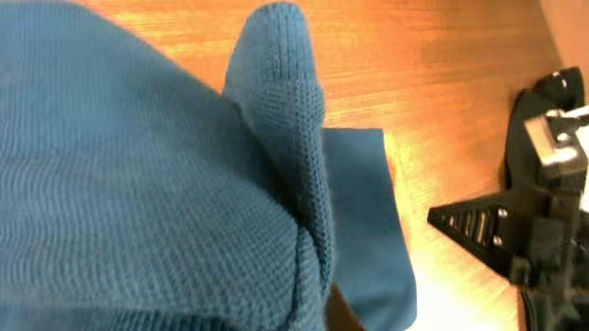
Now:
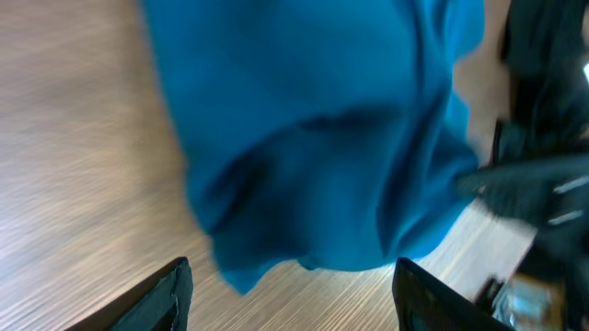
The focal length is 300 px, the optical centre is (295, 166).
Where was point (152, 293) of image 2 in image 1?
on the gripper
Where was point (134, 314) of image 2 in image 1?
on the gripper
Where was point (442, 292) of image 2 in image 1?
on the gripper
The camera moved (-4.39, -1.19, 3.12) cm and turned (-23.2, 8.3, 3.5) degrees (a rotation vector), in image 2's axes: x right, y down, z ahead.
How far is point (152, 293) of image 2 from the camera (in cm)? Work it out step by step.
Same point in image 1: it moves with the camera, so can't triangulate
Depth by eye ~ 7.0 cm
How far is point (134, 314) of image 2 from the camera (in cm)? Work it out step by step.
Same point in image 1: it moves with the camera, so can't triangulate
Depth by eye ~ 6.3 cm
